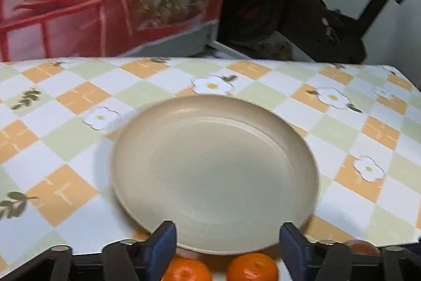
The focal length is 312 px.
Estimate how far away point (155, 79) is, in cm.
41.0
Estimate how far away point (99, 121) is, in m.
0.335
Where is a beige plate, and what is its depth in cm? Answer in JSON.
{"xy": [212, 165], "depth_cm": 30.7}
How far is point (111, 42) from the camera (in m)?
0.901
